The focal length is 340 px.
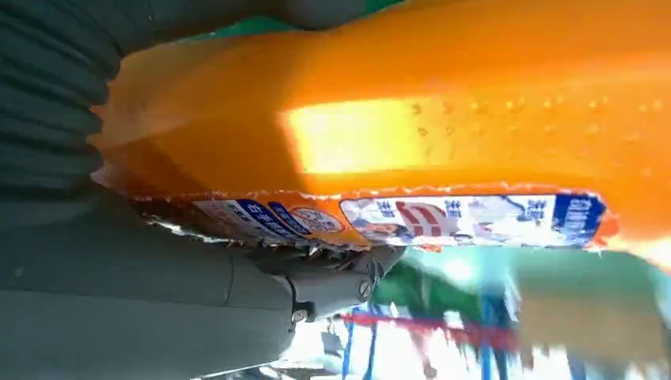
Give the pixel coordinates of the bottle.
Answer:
(443, 111)

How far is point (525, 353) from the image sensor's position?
0.635 m

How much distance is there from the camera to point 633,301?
1.870 ft

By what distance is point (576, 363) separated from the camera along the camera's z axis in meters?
0.586
